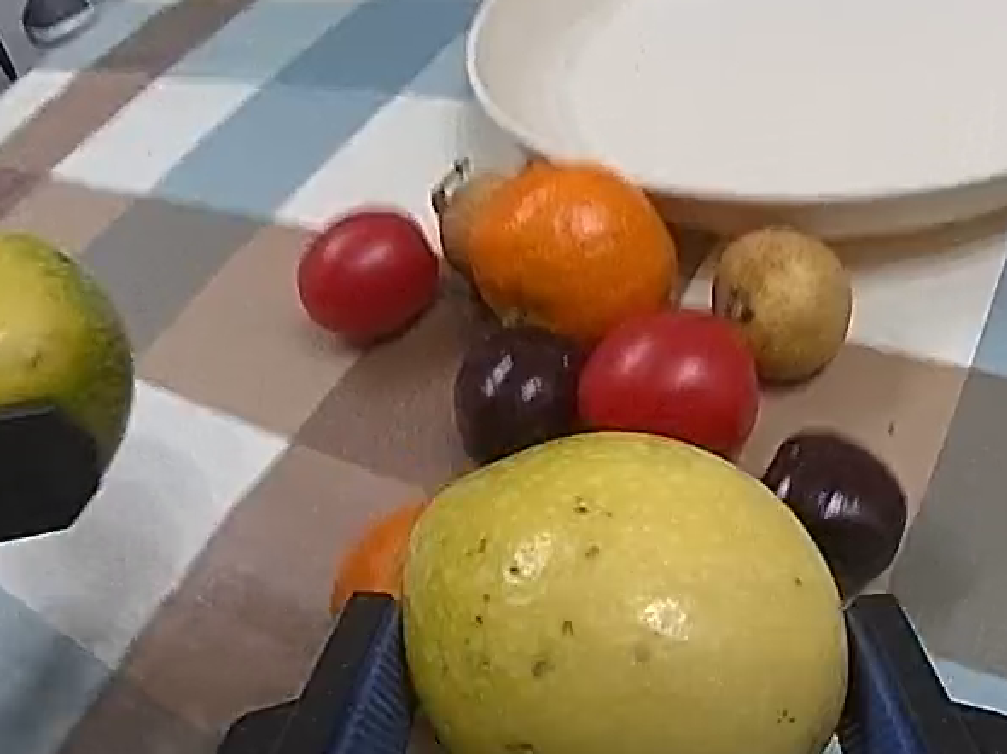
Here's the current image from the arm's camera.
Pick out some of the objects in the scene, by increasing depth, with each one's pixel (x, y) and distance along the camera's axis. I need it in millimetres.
- red cherry tomato: [690, 377], 178 mm
- red cherry tomato: [369, 277], 227 mm

